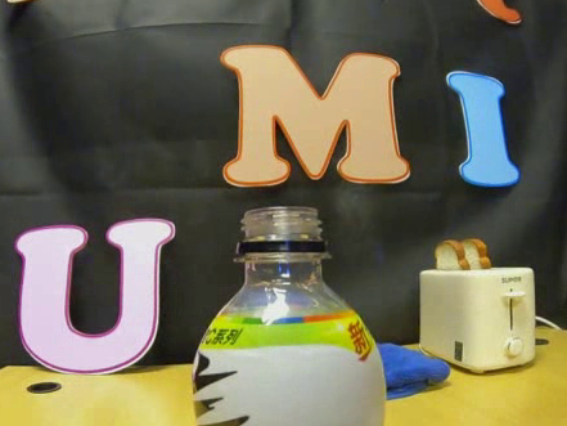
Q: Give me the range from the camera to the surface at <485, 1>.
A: 87.0cm
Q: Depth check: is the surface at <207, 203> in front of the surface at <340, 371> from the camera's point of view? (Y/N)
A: N
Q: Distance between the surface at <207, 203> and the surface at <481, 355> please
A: 49.3cm
